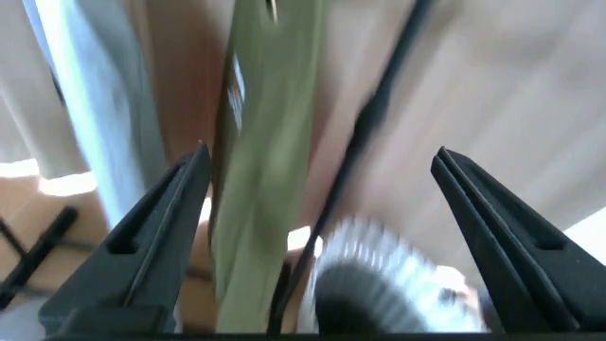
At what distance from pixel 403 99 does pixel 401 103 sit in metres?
0.011

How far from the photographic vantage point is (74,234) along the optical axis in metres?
0.879

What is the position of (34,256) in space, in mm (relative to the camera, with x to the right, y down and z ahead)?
(-725, 228, 820)

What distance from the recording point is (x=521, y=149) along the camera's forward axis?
0.758 metres

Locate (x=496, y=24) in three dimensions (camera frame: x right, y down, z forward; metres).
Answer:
(0.360, -0.274, 0.568)

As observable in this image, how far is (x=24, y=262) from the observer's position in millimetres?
805

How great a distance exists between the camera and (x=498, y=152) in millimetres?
787

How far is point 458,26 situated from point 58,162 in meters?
1.082

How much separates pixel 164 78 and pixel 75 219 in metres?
0.565

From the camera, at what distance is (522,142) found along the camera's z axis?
2.448 ft

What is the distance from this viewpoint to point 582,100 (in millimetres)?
641

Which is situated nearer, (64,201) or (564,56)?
(564,56)

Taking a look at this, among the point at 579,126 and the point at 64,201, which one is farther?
the point at 64,201

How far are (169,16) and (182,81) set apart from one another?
0.138 m

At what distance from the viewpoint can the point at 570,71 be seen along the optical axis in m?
0.621

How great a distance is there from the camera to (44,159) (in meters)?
0.871

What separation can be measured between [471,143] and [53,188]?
1214 millimetres

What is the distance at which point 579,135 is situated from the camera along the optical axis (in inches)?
26.89

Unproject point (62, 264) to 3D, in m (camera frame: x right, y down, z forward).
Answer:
(-0.655, 0.253, 0.827)

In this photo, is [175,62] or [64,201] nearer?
[175,62]

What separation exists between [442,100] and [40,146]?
105.1cm
